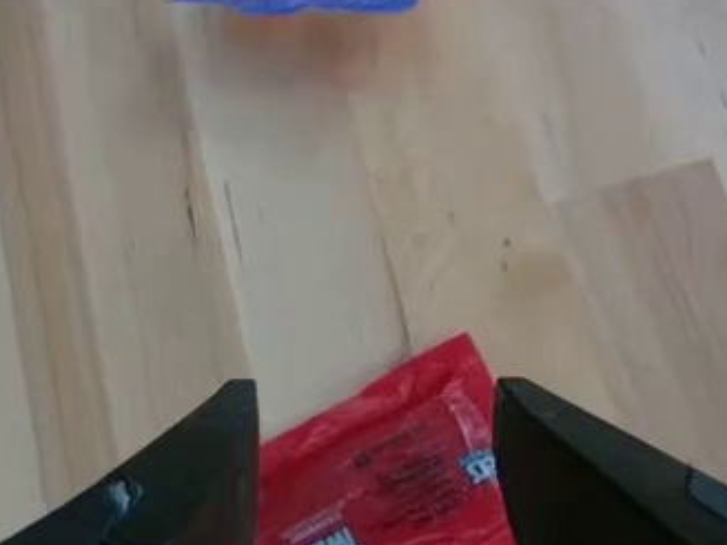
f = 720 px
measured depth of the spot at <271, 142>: 21.4 centimetres
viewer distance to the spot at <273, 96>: 21.7 centimetres
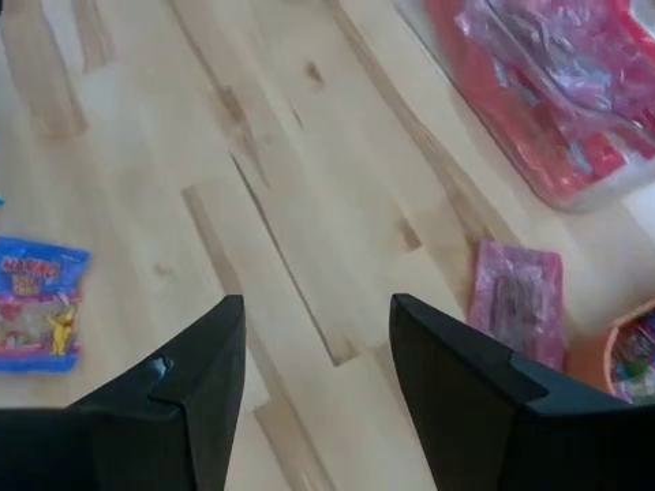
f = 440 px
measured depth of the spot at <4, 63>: 33.6 centimetres
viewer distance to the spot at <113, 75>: 33.3 centimetres
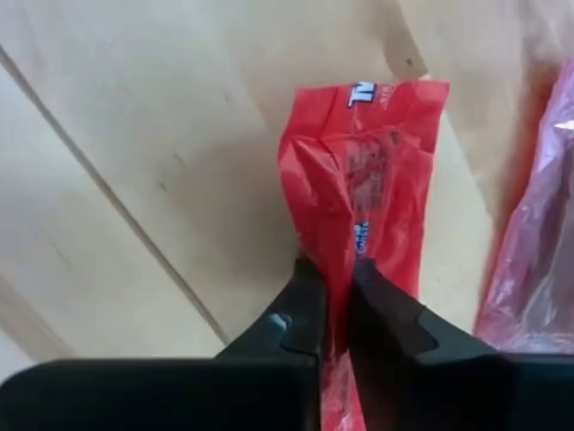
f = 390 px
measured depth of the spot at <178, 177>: 10.2 centimetres
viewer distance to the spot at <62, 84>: 9.3 centimetres
